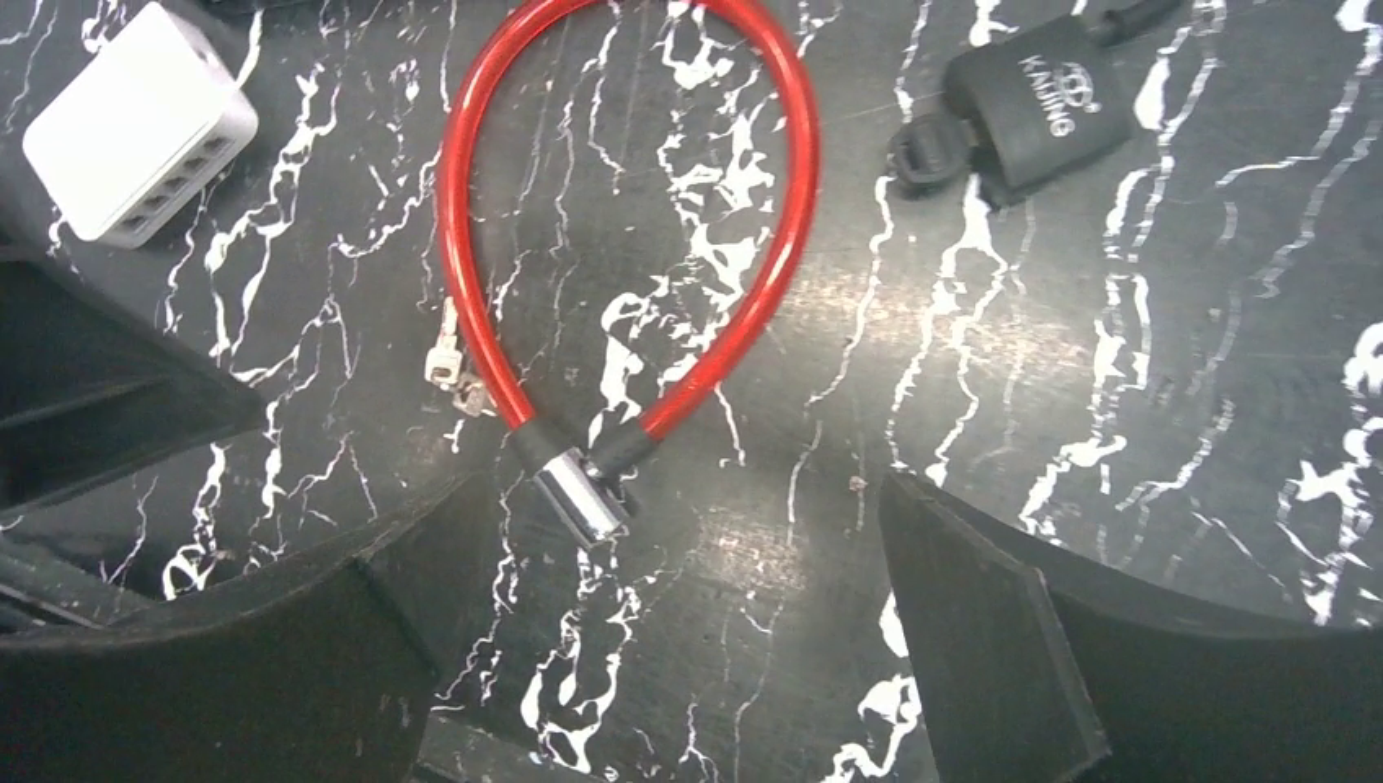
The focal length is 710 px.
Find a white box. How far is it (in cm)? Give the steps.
Position in the image: (139, 121)
Endpoints: (61, 210), (218, 53)
Size in pixels = sqrt((218 - 61)**2 + (210 - 53)**2) = 222 px
Actual size ~ 10.9 cm
Depth = focal length * actual size / size in pixels = 710 * 10.9 / 222 = 34.9 cm
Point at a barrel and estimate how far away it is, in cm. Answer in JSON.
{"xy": [583, 495], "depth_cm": 29.5}
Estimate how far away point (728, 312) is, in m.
0.304
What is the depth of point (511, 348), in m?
0.324
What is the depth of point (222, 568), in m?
0.357
